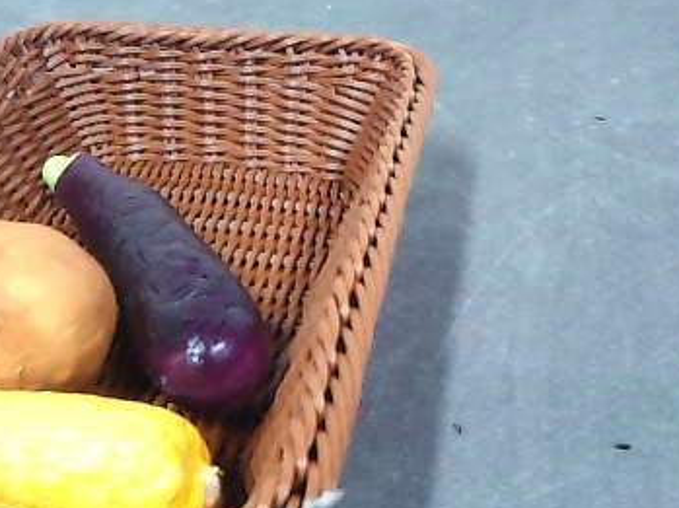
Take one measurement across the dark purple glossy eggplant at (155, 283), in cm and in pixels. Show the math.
Physical size ~ 3.3 cm
Endpoints: (121, 302), (216, 253)
Size in the image = sqrt((216 - 121)**2 + (302 - 253)**2) = 107 px
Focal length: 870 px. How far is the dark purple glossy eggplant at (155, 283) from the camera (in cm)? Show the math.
Depth = focal length * physical size / size in the image = 870 * 3.3 / 107 = 26.8 cm
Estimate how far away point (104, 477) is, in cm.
21.1
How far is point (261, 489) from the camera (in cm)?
19.1
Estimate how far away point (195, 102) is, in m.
0.398
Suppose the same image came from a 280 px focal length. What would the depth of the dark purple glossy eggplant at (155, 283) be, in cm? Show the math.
Depth = focal length * physical size / size in the image = 280 * 3.3 / 107 = 8.6 cm
